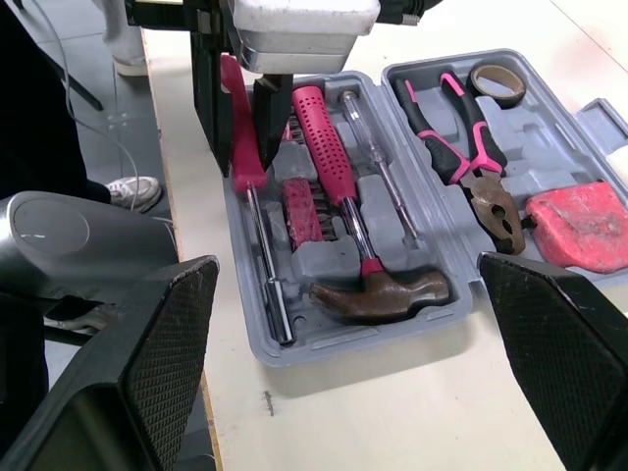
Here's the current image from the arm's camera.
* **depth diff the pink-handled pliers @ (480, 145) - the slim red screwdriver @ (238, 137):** 3.5 cm
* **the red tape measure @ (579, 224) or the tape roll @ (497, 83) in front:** The red tape measure
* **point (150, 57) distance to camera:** 32.5 cm
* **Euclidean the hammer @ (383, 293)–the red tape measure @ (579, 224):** 12.5 cm
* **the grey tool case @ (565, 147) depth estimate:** 26.0 cm
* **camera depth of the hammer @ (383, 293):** 20.7 cm
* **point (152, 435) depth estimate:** 6.3 cm
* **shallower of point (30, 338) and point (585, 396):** Point (585, 396)
